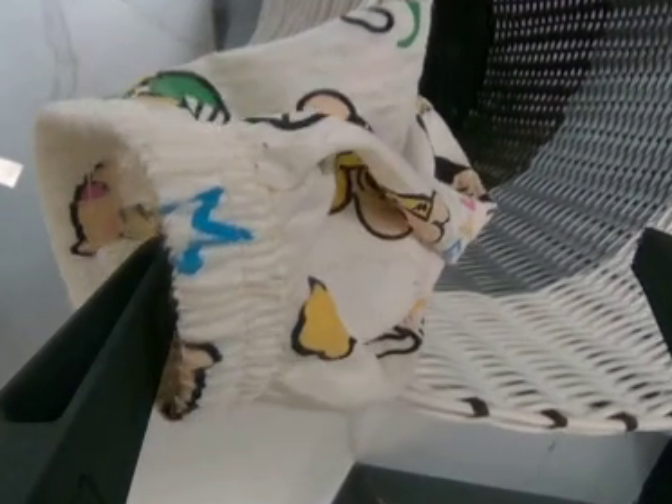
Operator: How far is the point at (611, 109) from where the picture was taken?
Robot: 50 centimeters
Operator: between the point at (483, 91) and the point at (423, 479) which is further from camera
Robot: the point at (423, 479)
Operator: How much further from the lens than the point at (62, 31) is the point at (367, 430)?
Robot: 31 centimeters
